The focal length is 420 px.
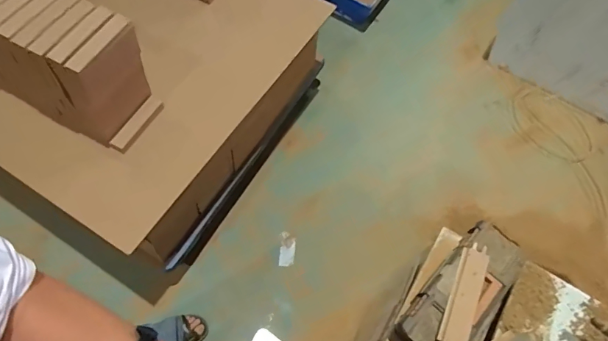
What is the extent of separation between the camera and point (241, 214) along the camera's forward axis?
141.0 centimetres

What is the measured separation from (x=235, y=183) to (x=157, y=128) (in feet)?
1.124

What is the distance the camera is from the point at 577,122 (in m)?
1.673

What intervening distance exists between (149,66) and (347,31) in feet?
2.764

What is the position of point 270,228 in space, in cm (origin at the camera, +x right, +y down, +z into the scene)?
(-11.6, 19.7, 140.0)

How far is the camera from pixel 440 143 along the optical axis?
5.151 ft

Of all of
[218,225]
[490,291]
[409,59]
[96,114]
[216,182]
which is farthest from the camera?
[409,59]

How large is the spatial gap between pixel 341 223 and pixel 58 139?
2.954 ft

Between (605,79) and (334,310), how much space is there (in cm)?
127.3

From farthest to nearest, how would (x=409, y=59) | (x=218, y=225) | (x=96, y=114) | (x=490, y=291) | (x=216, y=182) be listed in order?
1. (x=409, y=59)
2. (x=218, y=225)
3. (x=216, y=182)
4. (x=96, y=114)
5. (x=490, y=291)

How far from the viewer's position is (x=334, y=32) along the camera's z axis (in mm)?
1768

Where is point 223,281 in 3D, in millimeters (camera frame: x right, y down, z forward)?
(-258, 355, 1300)

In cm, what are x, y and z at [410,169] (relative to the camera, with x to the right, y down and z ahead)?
(37.4, -0.2, 150.4)

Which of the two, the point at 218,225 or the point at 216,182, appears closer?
the point at 216,182

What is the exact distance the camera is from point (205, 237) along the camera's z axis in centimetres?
130.9

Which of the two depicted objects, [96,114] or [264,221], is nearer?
[96,114]

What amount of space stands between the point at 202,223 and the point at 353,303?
520 mm

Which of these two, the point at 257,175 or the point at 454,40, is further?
the point at 454,40

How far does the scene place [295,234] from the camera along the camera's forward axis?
1.396 metres

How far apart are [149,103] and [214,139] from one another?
18.8 cm

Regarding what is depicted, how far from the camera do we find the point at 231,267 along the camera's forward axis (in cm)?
133.3

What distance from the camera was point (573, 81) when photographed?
1634 millimetres

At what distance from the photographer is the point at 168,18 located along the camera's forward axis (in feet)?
4.120
